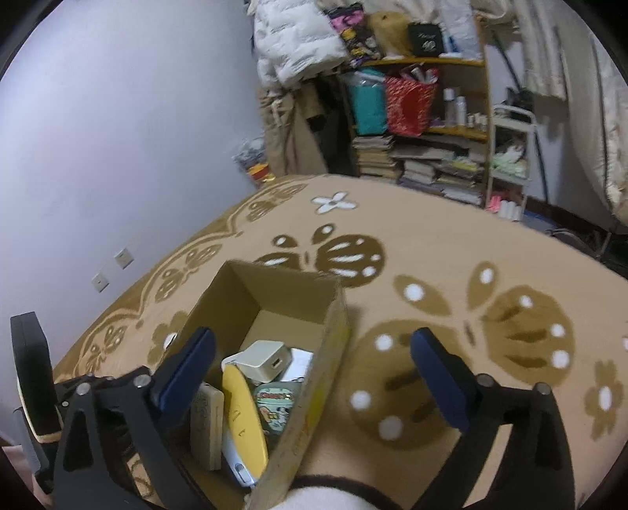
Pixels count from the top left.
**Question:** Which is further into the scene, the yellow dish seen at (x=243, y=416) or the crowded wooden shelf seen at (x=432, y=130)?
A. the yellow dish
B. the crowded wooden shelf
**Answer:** B

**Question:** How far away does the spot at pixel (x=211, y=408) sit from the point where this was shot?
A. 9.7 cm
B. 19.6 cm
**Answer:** B

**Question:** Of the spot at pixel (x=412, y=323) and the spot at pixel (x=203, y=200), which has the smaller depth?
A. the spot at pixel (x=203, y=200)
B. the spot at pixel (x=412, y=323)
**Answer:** B

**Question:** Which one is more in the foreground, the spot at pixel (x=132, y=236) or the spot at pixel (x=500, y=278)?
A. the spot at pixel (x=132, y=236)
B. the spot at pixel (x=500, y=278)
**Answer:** B

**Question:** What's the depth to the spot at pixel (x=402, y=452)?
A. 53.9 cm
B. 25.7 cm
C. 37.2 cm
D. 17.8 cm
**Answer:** D

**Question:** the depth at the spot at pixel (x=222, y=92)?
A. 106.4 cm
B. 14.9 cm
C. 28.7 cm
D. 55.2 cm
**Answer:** A

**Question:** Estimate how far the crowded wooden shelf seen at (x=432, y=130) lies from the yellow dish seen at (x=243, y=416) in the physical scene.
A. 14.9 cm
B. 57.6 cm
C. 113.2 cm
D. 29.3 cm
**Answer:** C

